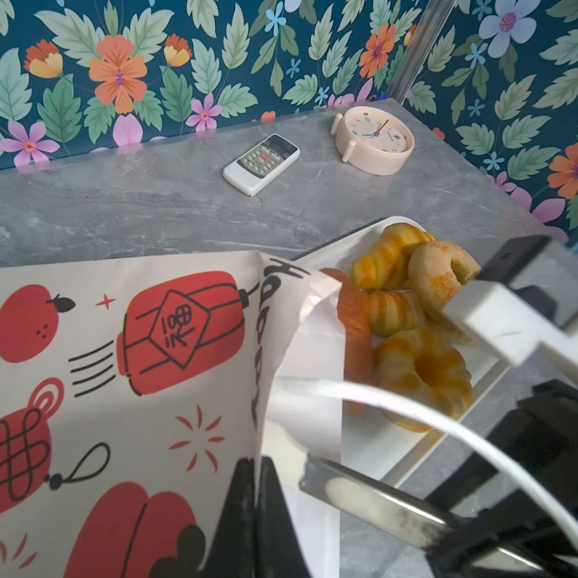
If a caption for this image read 'the white remote is on the right, the cream alarm clock is on the left', would the caption contain an error?
A. no B. yes

B.

Knock the cream alarm clock into the white remote: which way does the white remote go on camera, left or right?
A. left B. right

A.

